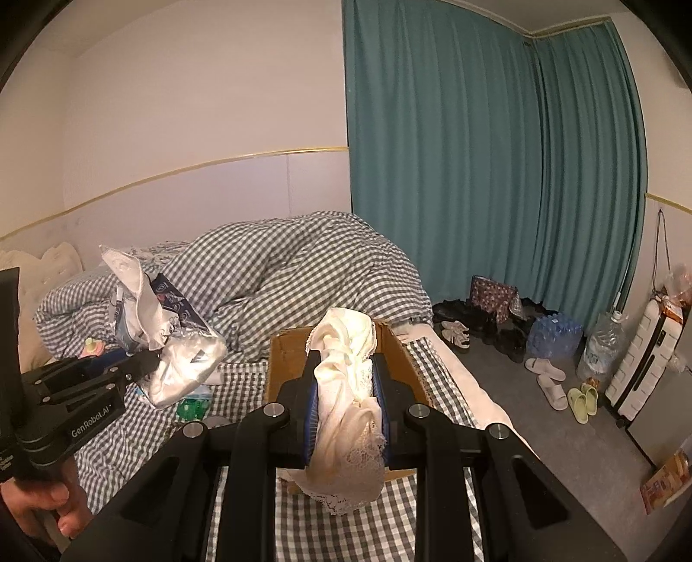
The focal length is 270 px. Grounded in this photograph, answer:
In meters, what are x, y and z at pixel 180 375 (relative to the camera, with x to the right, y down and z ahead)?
(-0.127, 0.066, 0.169)

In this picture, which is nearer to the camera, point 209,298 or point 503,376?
point 209,298

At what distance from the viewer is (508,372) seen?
1.291m

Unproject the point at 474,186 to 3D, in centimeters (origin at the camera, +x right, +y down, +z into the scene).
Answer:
(86.1, -69.4, 155.0)

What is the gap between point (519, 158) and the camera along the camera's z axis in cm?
147.4

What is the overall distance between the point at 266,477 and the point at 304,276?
0.610m

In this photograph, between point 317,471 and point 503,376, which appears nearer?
point 317,471

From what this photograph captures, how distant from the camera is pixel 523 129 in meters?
1.376

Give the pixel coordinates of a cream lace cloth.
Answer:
(346, 389)

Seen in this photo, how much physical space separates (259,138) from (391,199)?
830 millimetres

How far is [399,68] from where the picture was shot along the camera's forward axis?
1.162 meters

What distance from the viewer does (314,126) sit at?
122.0 cm

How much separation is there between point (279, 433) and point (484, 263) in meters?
2.083

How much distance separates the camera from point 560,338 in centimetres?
122.6

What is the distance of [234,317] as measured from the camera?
61.2 centimetres

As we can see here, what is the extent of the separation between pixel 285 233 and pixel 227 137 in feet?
3.112

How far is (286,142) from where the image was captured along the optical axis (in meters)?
1.232

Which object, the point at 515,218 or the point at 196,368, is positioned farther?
the point at 515,218
